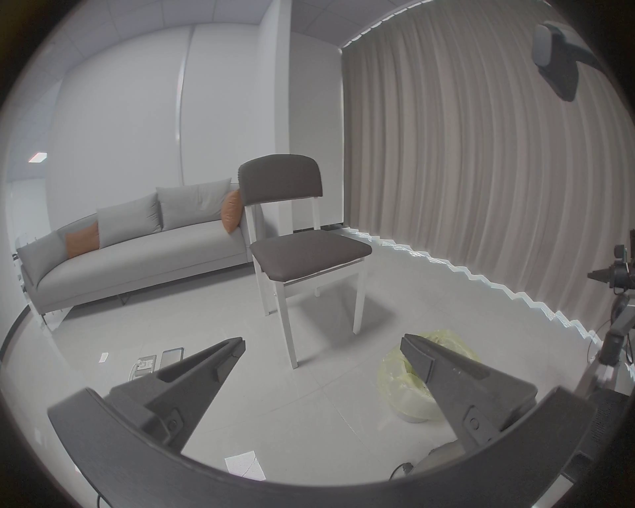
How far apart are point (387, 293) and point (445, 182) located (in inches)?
43.16

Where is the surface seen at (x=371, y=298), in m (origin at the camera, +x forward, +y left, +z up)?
(1.018, -0.326, -0.269)

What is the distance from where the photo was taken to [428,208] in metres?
1.431

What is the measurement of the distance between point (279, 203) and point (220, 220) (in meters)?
0.597

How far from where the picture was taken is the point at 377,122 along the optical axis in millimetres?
1581

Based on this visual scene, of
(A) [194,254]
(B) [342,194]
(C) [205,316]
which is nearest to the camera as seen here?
(C) [205,316]

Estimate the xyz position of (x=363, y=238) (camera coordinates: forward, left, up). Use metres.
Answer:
(2.083, -0.565, 0.202)

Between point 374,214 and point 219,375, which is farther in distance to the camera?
point 374,214

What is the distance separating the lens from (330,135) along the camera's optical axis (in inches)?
79.28

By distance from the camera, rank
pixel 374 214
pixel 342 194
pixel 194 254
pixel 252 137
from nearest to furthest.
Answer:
pixel 194 254 < pixel 252 137 < pixel 374 214 < pixel 342 194

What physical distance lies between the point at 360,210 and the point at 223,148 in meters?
1.772

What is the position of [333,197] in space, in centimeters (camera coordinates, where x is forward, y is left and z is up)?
(233.1, -21.7, 79.8)

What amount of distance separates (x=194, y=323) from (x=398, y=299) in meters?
1.218

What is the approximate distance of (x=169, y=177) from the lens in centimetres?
130.0

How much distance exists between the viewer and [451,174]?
1.145 meters

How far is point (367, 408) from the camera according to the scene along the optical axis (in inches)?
17.55

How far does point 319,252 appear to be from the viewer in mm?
558

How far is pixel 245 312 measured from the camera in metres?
0.924

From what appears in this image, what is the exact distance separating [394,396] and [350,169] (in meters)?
2.402

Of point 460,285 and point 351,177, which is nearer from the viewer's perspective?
point 460,285

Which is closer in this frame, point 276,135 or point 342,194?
point 276,135

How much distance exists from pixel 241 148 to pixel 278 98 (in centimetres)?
76.9

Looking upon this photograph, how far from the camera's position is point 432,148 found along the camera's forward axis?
4.016 ft
